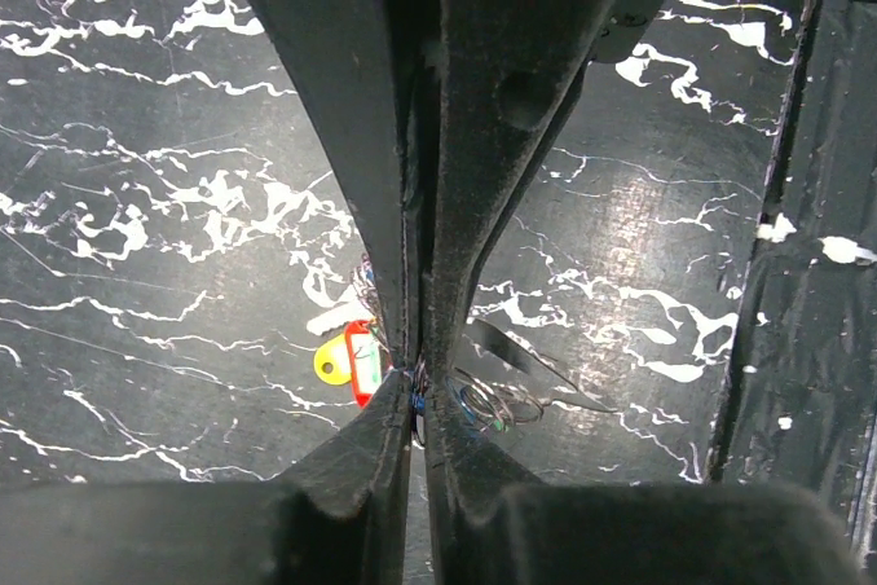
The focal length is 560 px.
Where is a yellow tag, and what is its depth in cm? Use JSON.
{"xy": [330, 359], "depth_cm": 28.6}
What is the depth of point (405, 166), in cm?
9.0
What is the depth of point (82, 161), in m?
0.308
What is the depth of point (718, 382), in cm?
27.1
